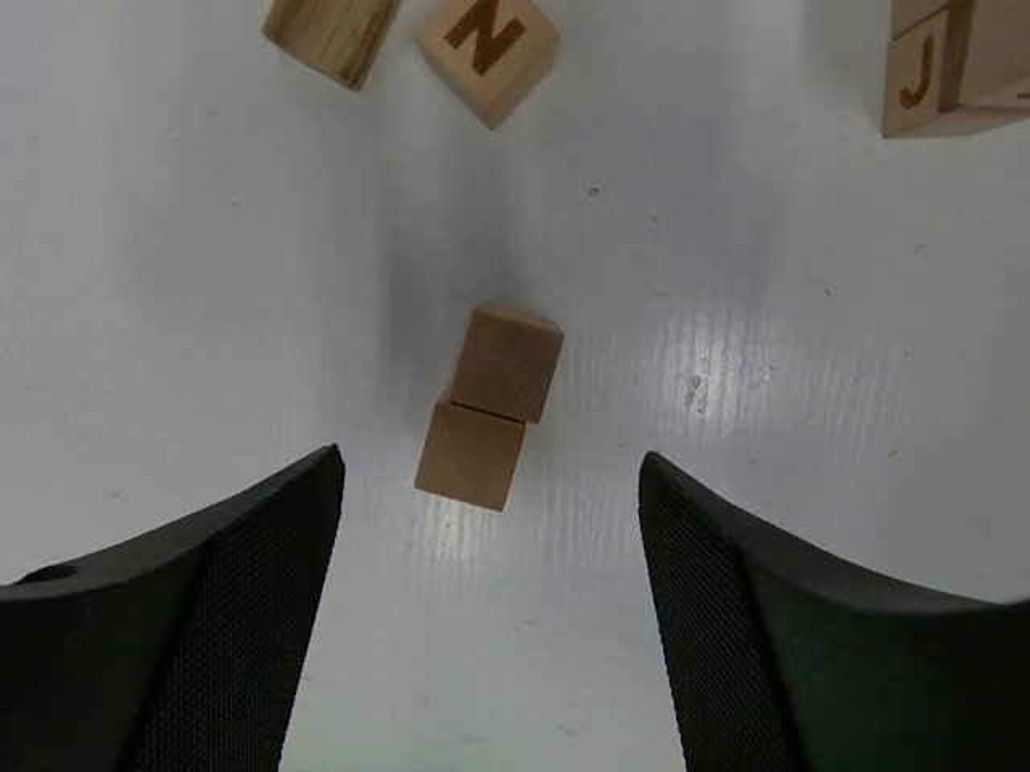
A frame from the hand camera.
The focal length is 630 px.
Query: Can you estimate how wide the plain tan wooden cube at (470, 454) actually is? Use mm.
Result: 29 millimetres
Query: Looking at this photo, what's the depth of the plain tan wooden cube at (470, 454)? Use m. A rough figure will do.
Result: 0.20 metres
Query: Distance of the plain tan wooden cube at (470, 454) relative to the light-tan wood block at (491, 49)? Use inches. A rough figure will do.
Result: 5 inches
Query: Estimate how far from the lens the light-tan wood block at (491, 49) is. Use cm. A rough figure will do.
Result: 18 centimetres
